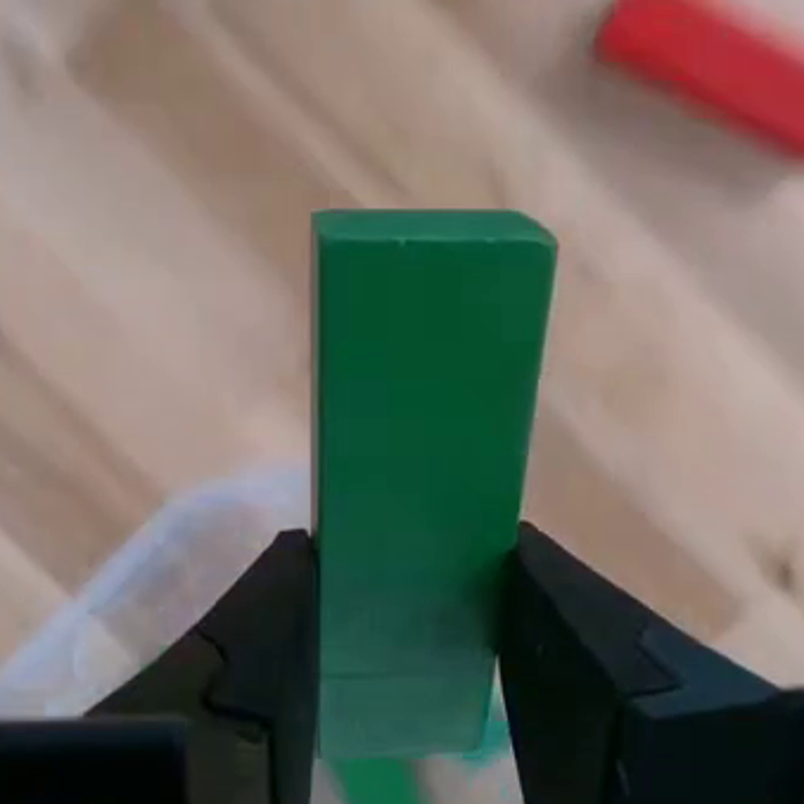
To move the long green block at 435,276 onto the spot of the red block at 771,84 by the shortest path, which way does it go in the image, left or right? Right
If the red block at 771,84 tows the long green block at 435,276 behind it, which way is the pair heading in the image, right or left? Right
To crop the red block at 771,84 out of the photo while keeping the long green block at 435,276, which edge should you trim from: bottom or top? Top
